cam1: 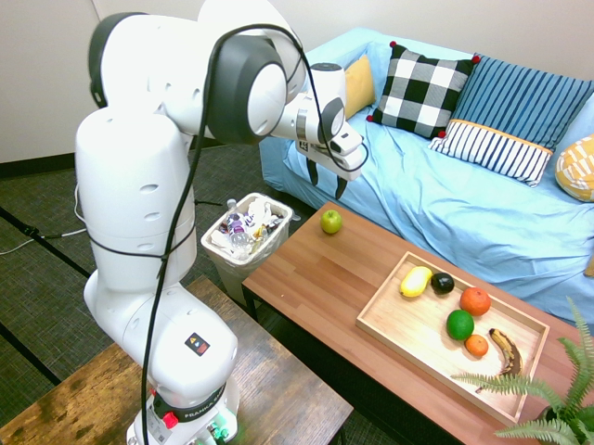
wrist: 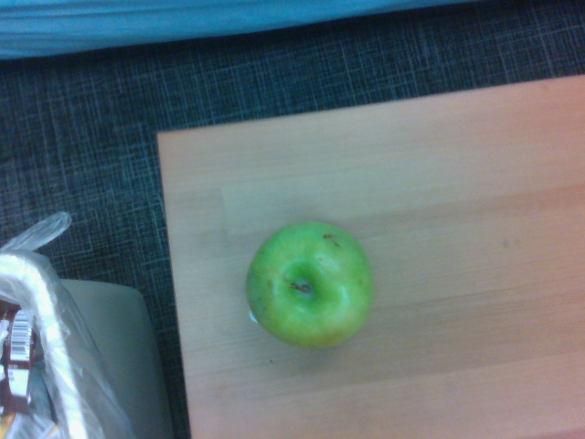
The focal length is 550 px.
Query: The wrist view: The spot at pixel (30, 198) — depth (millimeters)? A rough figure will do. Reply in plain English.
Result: Roughly 835mm.
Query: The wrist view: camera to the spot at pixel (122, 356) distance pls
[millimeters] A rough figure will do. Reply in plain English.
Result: 592mm or so.
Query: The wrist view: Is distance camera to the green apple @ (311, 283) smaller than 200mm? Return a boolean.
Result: False
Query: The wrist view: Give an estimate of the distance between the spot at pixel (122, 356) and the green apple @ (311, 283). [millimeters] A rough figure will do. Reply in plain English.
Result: They're about 372mm apart.
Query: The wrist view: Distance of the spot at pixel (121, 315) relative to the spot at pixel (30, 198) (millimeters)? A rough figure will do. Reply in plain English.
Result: The distance is about 307mm.
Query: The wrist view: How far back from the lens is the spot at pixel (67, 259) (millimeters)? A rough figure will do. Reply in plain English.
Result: The depth is 827mm.
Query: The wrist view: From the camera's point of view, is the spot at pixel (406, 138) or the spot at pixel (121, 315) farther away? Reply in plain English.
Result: That's the spot at pixel (121, 315).
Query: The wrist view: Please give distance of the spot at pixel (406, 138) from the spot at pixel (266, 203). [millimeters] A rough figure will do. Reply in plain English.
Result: Close to 102mm.
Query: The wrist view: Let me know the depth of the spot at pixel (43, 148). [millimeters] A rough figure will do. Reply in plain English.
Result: About 844mm.
